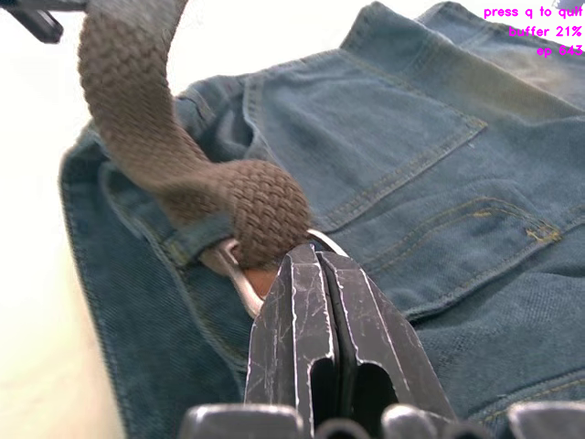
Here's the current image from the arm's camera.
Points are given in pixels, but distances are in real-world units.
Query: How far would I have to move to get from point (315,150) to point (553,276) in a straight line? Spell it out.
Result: fifteen centimetres
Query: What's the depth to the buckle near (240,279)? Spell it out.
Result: thirteen centimetres
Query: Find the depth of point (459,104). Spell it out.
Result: twenty-nine centimetres
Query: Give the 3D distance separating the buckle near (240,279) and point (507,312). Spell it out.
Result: eleven centimetres
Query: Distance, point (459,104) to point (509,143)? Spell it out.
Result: six centimetres
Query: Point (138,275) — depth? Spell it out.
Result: sixteen centimetres
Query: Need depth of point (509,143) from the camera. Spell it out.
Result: twenty-five centimetres
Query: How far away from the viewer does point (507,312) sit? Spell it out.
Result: fifteen centimetres
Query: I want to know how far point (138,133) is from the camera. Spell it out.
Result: fourteen centimetres
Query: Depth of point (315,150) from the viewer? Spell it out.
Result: twenty-four centimetres
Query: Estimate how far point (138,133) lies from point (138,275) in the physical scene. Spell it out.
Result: six centimetres
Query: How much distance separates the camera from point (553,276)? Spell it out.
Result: seventeen centimetres
